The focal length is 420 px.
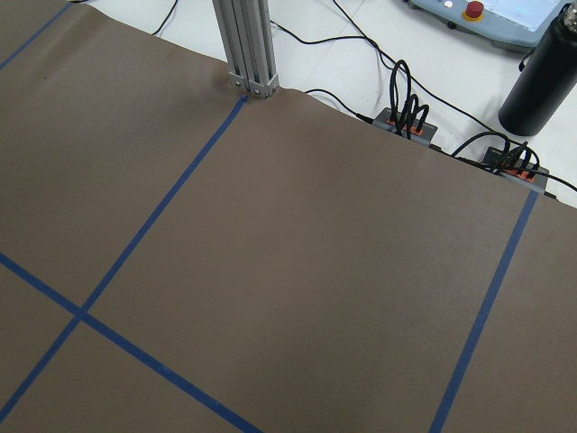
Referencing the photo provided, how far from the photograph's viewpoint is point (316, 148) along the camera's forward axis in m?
0.56

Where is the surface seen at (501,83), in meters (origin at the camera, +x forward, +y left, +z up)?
(0.717, -0.368, 0.227)

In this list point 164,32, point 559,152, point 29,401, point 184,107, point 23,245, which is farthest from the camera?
point 164,32

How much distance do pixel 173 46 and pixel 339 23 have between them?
1.103 ft

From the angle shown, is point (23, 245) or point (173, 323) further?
point (23, 245)

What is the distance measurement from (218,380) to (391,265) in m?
0.23

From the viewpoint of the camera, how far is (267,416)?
1.391 feet

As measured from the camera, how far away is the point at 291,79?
0.76 meters

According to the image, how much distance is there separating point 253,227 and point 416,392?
0.844ft

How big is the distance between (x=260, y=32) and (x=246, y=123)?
12.6 cm

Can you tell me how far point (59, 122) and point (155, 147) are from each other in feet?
0.53

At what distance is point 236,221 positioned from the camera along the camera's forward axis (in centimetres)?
52.1

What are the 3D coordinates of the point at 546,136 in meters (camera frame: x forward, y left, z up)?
(0.669, -0.416, 0.126)

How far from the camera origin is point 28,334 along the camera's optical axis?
0.48m

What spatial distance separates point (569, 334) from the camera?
43.7 centimetres

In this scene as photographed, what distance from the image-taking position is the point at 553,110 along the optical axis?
0.62m

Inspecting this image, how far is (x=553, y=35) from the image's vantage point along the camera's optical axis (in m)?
0.53

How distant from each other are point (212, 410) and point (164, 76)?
1.560ft

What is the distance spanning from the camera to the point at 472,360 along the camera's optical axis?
0.43 m

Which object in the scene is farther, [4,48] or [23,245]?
[4,48]

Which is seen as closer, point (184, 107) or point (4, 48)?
point (184, 107)

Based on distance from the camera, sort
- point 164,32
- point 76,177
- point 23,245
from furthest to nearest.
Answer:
1. point 164,32
2. point 76,177
3. point 23,245

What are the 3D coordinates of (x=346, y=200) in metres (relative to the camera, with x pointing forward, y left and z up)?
(0.523, -0.073, 0.018)
